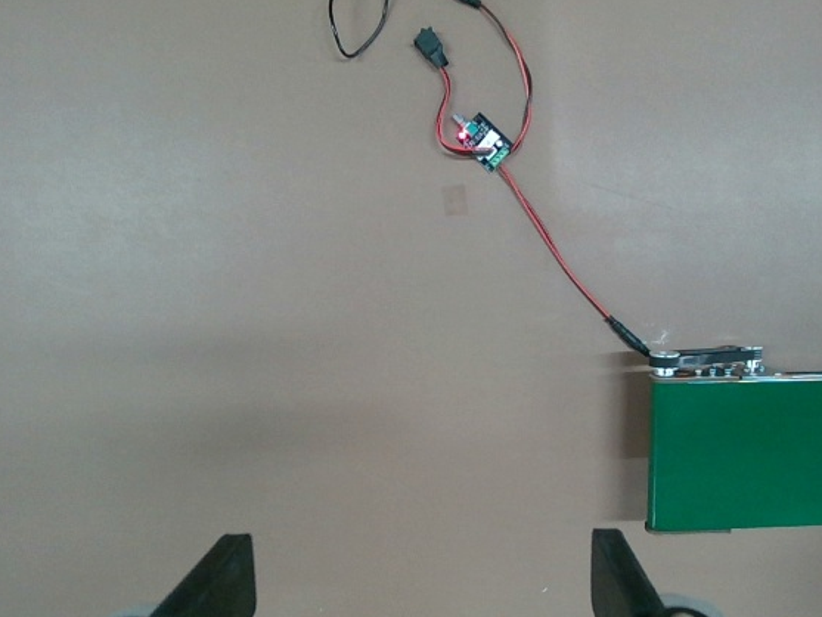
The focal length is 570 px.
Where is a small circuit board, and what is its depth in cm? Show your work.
Location: (478, 133)
Endpoints: (465, 122), (503, 160)
Size in the image = √((503 - 465)² + (160 - 122)²) = 54 px
True size ≈ 5.2 cm
Depth = focal length × true size / size in the image = 570 × 5.2 / 54 = 54.9 cm
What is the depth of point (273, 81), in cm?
55.8
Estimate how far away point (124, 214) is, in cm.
57.2
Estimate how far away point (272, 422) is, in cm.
60.6
